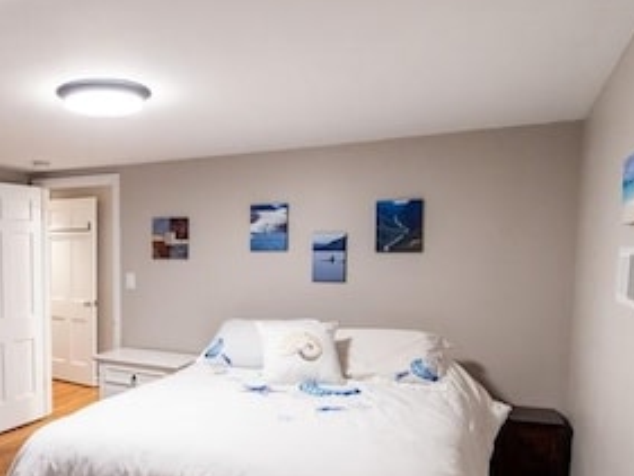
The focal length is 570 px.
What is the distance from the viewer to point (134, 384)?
3706 mm

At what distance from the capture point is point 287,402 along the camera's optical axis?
2.62 m

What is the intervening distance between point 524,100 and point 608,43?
73 centimetres

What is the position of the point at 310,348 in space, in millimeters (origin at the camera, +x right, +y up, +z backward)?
(-72, -609, -3139)

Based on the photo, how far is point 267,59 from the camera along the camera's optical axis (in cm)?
210

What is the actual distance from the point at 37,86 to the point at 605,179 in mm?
2312

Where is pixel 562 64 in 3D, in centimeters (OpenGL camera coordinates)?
(83, 62, -250)

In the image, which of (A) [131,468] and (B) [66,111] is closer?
(A) [131,468]

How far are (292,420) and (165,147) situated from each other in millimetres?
2119

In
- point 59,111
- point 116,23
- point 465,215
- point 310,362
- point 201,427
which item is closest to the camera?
point 116,23

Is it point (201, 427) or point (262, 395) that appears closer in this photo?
point (201, 427)

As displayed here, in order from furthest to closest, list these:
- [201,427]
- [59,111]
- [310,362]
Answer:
[310,362] → [59,111] → [201,427]

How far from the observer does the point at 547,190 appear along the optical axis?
140 inches

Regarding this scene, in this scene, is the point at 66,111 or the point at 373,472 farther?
the point at 66,111

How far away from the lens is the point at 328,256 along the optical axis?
3.85 meters

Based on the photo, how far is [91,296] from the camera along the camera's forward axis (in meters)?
5.57

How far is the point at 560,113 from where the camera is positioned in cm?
337

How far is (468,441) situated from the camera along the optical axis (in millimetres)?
2436

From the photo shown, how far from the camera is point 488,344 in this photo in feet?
11.8

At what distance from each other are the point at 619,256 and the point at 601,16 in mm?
792

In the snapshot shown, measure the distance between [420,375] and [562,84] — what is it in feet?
4.80

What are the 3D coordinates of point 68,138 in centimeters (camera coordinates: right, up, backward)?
(-149, 60, -319)

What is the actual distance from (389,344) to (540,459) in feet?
2.89
